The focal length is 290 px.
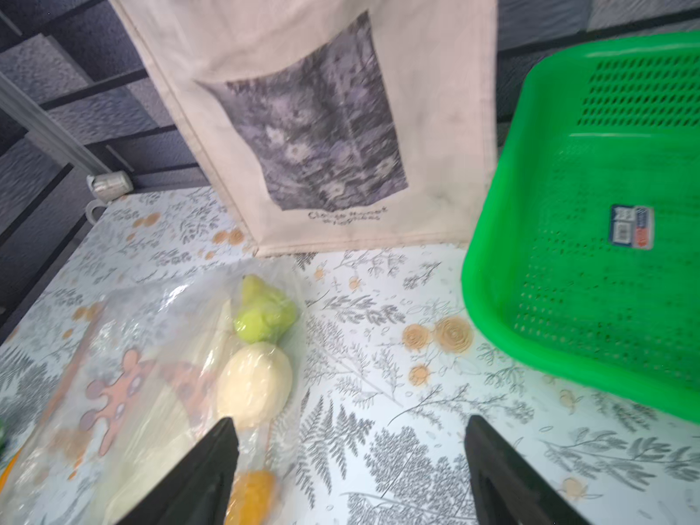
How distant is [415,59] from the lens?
24.1cm

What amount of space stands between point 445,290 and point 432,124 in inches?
6.65

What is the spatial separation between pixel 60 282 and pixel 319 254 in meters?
0.589

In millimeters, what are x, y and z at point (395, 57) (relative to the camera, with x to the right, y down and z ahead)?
(36, -153, 237)

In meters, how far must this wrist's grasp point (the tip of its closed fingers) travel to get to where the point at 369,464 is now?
0.223

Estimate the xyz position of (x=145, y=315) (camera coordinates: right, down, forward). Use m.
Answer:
(-0.334, 0.081, 0.476)

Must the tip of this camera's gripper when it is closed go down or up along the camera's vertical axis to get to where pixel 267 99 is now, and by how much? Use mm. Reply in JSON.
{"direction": "up", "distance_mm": 178}

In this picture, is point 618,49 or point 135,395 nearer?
point 618,49

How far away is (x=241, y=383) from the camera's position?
31.1 cm

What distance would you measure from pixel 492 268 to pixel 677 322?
0.543 feet

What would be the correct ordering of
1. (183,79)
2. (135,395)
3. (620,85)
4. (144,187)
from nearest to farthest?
(183,79) < (620,85) < (135,395) < (144,187)

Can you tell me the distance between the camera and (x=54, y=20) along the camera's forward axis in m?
0.468

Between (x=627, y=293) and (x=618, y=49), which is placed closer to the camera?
(x=627, y=293)

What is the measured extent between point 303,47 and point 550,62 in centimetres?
30.2

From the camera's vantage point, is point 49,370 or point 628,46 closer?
point 628,46

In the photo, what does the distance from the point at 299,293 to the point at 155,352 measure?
9.15 inches

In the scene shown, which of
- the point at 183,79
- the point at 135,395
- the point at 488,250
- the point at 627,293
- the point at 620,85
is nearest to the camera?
the point at 488,250

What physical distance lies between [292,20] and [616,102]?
15.57 inches

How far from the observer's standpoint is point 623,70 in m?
0.334

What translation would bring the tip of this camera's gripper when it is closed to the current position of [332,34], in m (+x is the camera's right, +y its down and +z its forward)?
(-0.012, -0.203, 0.116)

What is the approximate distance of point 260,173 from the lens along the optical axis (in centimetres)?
35.6

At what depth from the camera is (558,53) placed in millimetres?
343

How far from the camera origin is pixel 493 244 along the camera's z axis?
0.260 meters

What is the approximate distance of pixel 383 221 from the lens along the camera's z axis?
39.3cm

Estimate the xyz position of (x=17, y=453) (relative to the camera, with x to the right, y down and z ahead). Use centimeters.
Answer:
(-46.9, 25.0, 40.6)

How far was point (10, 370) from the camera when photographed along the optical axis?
1.654 ft

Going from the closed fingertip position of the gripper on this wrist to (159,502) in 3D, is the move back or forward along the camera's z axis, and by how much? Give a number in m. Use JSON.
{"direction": "back", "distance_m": 0.034}
